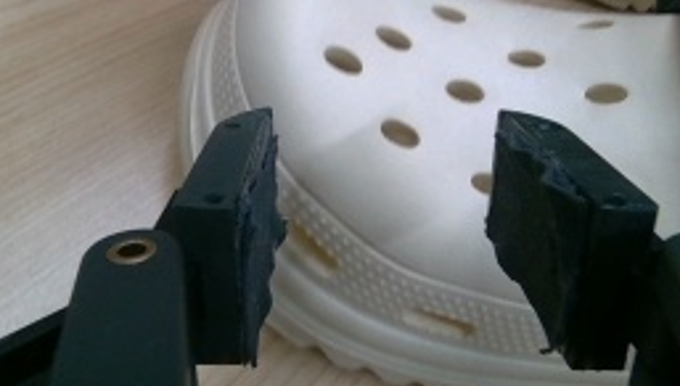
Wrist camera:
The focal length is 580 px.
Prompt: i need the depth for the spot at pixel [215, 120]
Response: I'd say 0.148m.

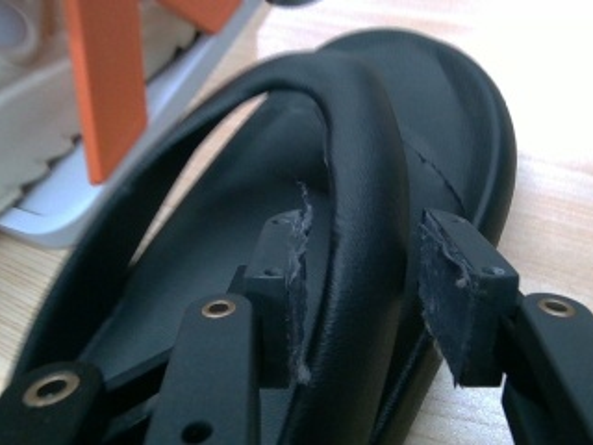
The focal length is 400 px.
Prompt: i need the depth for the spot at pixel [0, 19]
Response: I'd say 0.162m.

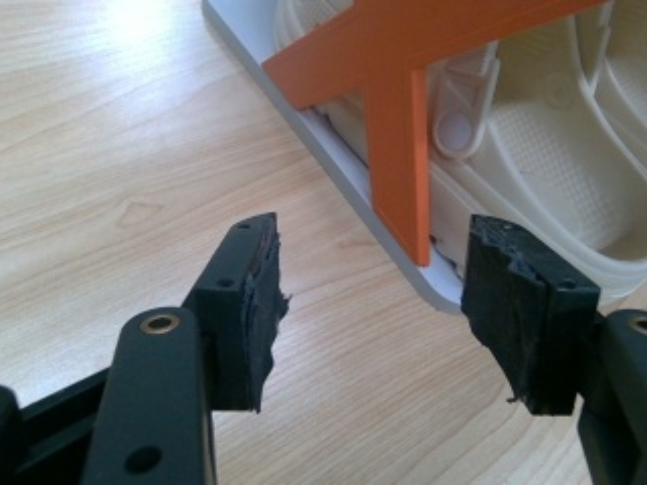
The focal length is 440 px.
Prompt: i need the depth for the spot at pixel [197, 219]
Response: I'd say 0.208m.

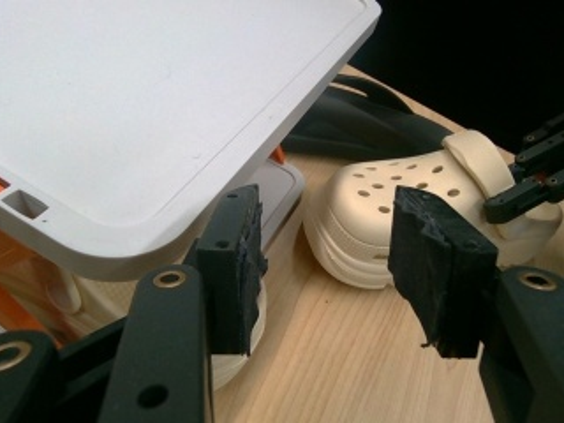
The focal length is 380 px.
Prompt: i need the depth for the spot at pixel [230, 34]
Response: I'd say 0.178m.

